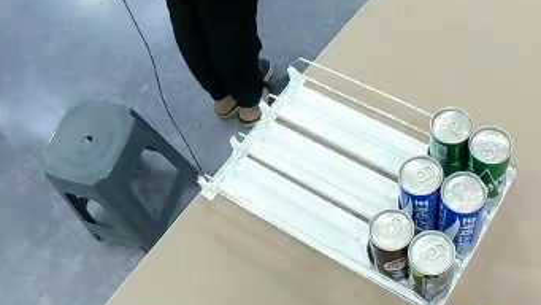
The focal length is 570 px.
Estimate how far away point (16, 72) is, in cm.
234.5
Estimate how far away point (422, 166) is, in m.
0.644
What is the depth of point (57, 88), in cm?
224.4
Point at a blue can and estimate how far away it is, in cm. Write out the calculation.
Location: (462, 196)
Edge pixels: (440, 212), (483, 216)
Apparent span = √((483 - 440)² + (216 - 212)²) = 43 px
True span ≈ 4.9 cm
Distance from the camera = focal length × true span / apparent span = 570 × 4.9 / 43 = 65.0 cm
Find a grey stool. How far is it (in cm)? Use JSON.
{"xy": [95, 151], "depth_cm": 149.1}
